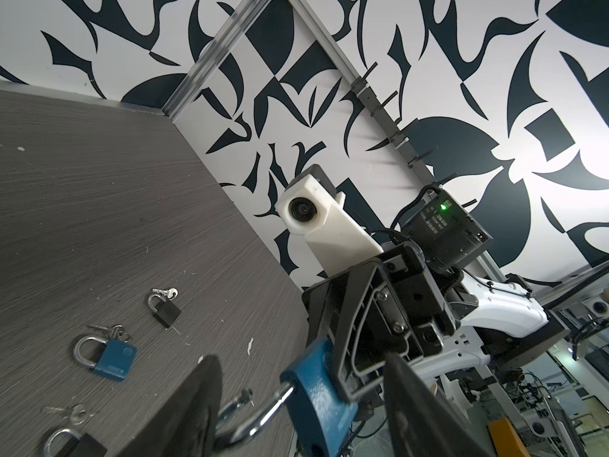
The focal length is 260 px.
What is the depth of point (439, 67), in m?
0.615
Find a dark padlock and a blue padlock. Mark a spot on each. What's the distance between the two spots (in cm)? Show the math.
Dark padlock: pixel (164, 309), depth ≈ 39.6 cm
Blue padlock: pixel (112, 366), depth ≈ 30.3 cm
Offset in the image plane ≈ 3.5 cm
Depth offset = 39.6 - 30.3 = 9.3 cm
Total distance = sqrt(offset in the image plane^2 + depth offset^2) = sqrt(3.5^2 + 9.3^2) = 9.9 cm
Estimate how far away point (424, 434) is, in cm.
7.3
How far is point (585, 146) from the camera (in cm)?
58.4
